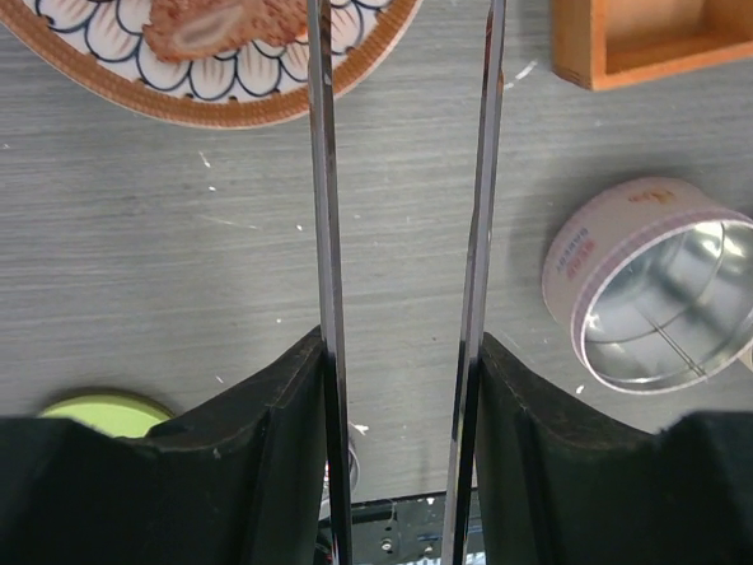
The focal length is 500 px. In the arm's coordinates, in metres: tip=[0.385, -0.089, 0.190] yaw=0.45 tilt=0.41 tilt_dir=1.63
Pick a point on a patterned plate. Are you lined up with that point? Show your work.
Patterned plate: at (83, 28)
Going straight down, the gripper lands at: (356, 167)
Error right in the image ~ -0.123 m
Error up in the image ~ 0.077 m
Image right, in the arm's axes = (cos(yaw), sin(yaw)) = (cos(0.45), sin(0.45)) = (0.900, 0.435)
Image up, in the arm's axes = (-sin(yaw), cos(yaw)) = (-0.435, 0.900)
Move = error right * image right + error up * image up = -0.123 * (0.900, 0.435) + 0.077 * (-0.435, 0.900) = (-0.144, 0.016) m
Goal = tip + move = (0.385, -0.089) + (-0.144, 0.016) = (0.241, -0.073) m
Length of the move = sqrt((-0.144)**2 + 0.016**2) = 0.145 m
Lined up (within 0.02 m)? 0.145 >= 0.02, so no
